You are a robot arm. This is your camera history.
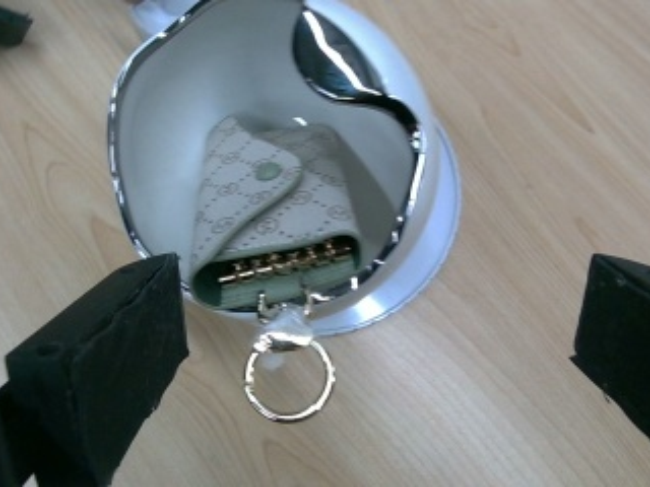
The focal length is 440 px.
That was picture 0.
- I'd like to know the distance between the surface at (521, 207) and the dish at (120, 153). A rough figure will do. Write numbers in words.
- Nine inches.
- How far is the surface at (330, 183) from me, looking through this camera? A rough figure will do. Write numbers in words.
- Seven inches.
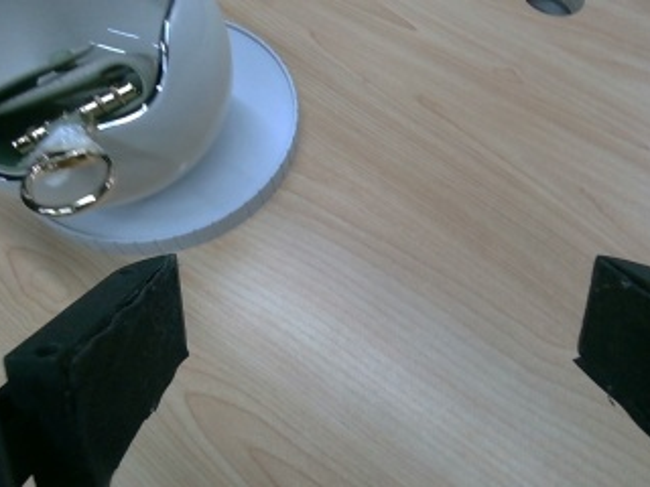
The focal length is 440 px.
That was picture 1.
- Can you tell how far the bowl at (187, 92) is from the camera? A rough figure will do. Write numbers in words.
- Seven inches.
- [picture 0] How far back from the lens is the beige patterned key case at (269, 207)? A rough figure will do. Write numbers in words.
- Seven inches.
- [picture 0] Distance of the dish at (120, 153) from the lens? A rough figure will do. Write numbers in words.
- Seven inches.
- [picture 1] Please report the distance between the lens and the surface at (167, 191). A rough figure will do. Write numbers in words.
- Ten inches.
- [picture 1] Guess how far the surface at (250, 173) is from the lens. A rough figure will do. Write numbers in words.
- Ten inches.
